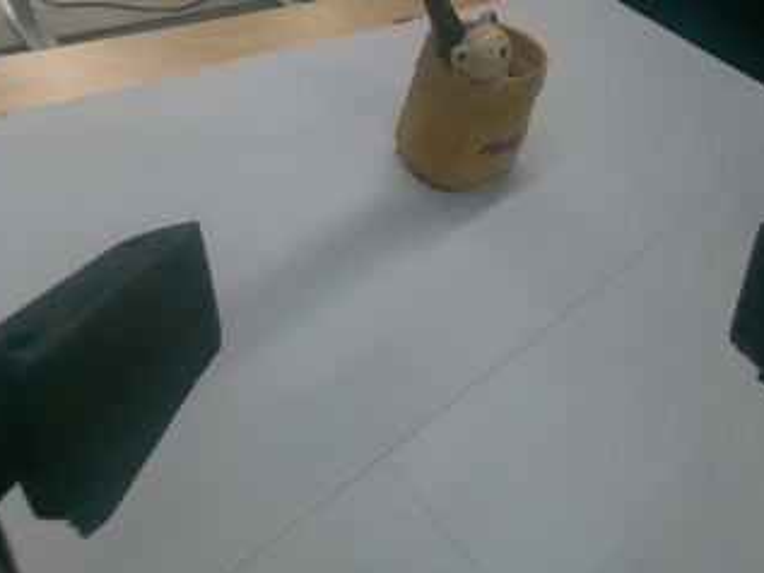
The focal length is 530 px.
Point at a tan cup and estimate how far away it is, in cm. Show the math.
Position in the image: (473, 119)
Edge pixels: (410, 85), (527, 125)
Size in pixels = sqrt((527 - 410)^2 + (125 - 85)^2) = 124 px
True size: about 7.4 cm
Distance = focal length * true size / size in pixels = 530 * 7.4 / 124 = 31.6 cm
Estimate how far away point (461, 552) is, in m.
0.20
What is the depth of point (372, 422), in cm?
23.1
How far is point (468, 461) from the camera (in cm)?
22.8
